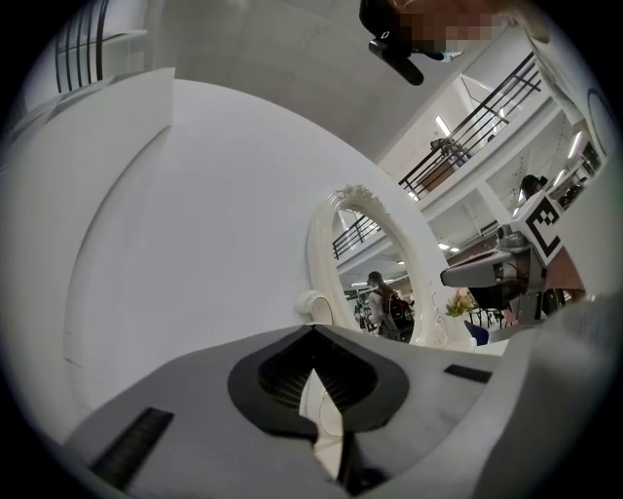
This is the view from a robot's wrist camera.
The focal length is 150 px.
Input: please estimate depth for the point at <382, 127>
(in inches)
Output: About 130.0 inches.
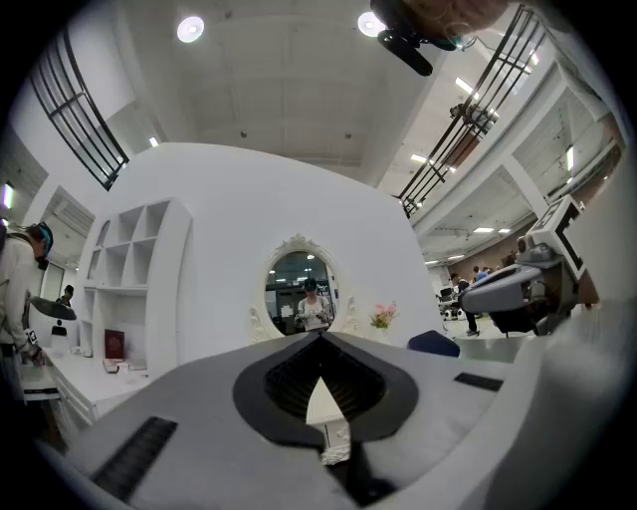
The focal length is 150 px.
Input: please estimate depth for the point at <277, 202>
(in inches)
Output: About 46.1 inches.
